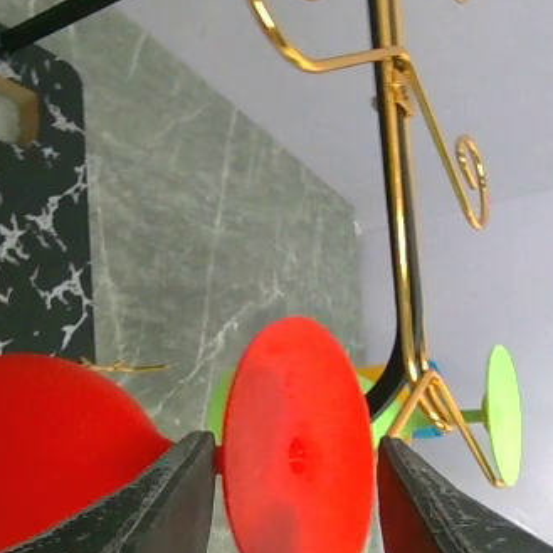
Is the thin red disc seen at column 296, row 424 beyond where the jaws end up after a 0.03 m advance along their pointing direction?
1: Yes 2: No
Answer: 2: No
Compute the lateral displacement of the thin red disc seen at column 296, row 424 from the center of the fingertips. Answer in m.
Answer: left: 0.003 m
